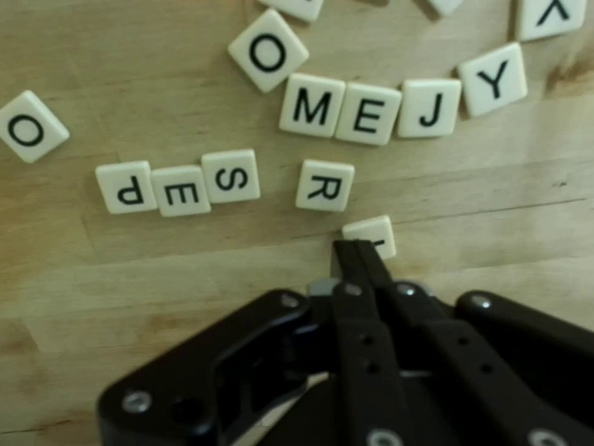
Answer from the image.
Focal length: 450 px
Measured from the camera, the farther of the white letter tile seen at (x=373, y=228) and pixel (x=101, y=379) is pixel (x=101, y=379).
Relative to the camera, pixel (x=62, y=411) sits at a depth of 22.6 cm.
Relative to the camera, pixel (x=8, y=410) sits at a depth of 22.3 cm.
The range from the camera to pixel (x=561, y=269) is 20.1 cm.
